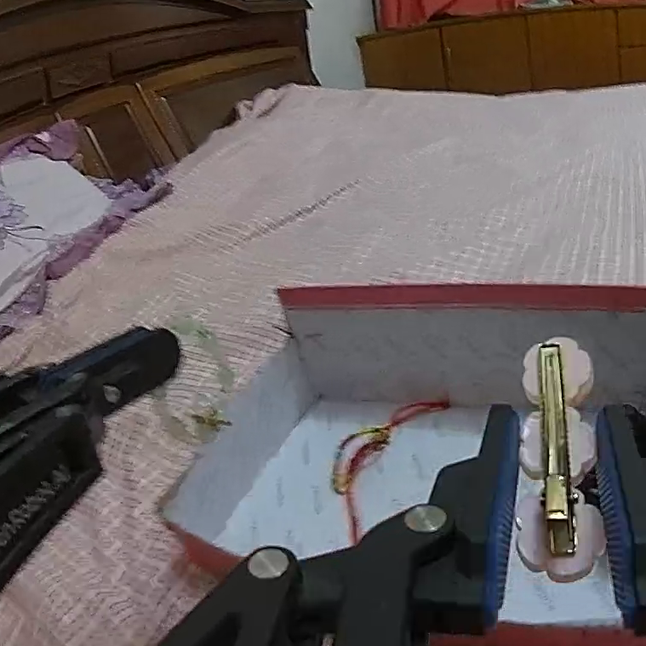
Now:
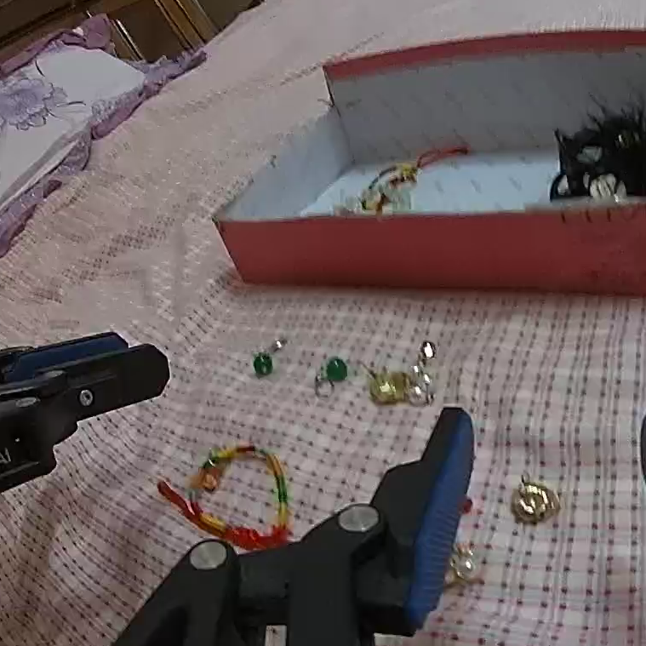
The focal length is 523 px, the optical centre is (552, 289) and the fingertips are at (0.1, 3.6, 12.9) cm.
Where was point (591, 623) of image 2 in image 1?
out of view
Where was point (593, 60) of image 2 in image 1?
[606, 319]
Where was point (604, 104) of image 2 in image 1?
[618, 383]
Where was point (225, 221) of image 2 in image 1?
[171, 522]
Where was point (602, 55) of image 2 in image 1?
[617, 315]
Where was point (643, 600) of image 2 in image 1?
out of view
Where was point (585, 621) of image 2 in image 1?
out of view
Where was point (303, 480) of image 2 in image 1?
out of view
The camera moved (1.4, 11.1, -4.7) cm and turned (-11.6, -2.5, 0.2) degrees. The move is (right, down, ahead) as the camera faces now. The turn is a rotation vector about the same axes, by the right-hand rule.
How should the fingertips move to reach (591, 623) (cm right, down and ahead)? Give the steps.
Same point in image 1: out of view, so can't triangulate
Depth ~ 12.4 cm
Right of the camera ~ 1.1 cm
Down from the camera ~ 9.3 cm
From the fingertips = (right, down, depth) - fingertips = (1.1, 9.3, 12.4) - (0.1, 3.6, 12.9) = (1.0, 5.7, -0.5) cm
Between the fingers? no
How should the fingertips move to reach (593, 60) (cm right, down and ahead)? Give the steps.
Same point in image 1: (606, 319)
Lens distortion: too large to triangulate
Depth ~ 31.9 cm
Right of the camera ~ 2.7 cm
Down from the camera ~ -15.1 cm
From the fingertips = (right, down, depth) - fingertips = (2.7, -15.1, 31.9) - (0.1, 3.6, 12.9) = (2.6, -18.7, 19.0) cm
Between the fingers? no
